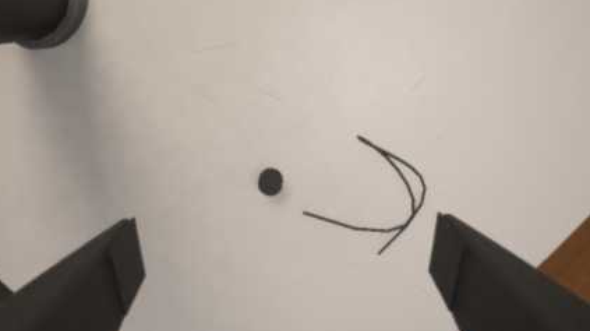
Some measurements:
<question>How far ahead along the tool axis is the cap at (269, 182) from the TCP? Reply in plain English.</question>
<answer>About 248 millimetres along the axis.</answer>
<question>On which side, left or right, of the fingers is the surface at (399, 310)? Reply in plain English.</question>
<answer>Right, judging by the image.</answer>
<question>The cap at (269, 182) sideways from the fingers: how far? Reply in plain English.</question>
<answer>It's 12 millimetres to the left.</answer>
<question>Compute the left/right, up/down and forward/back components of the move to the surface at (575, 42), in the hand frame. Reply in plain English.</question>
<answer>Should be 277 millimetres to the right, 62 millimetres up and 260 millimetres forward.</answer>
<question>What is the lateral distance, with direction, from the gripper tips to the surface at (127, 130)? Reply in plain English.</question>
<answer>From here, 142 millimetres to the left.</answer>
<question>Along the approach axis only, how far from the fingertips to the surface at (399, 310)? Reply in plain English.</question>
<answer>255 millimetres more.</answer>
